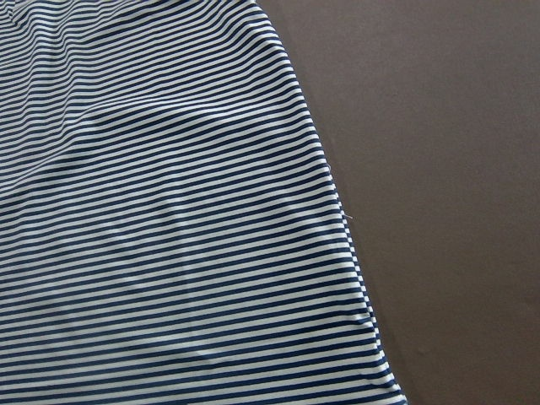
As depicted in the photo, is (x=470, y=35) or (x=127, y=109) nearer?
(x=470, y=35)

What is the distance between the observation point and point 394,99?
10.62 inches

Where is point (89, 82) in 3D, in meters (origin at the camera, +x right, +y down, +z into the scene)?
(-0.154, -0.101, 0.330)

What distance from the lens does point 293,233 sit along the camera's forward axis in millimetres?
258

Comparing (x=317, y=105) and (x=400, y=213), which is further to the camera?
(x=317, y=105)

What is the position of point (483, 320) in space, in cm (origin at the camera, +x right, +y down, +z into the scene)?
(12.2, 6.9, 22.5)

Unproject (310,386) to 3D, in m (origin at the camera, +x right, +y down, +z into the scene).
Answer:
(0.023, 0.110, 0.231)

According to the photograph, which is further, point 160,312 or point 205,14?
point 205,14

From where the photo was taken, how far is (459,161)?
25.0 centimetres

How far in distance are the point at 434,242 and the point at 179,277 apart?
169 mm

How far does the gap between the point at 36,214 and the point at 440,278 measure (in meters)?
0.299

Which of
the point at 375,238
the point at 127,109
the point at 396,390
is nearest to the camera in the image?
the point at 396,390

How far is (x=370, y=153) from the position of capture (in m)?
0.264

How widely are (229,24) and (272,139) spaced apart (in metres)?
0.109

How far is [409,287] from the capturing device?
9.37 inches

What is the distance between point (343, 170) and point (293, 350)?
121mm

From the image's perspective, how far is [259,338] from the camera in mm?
245

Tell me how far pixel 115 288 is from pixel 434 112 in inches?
9.90

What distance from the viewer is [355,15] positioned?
0.961ft

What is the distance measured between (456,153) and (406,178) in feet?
0.115

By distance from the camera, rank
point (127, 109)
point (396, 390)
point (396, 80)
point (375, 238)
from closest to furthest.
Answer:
point (396, 390) → point (375, 238) → point (396, 80) → point (127, 109)

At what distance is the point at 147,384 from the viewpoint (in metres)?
0.253

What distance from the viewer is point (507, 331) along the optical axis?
221 millimetres
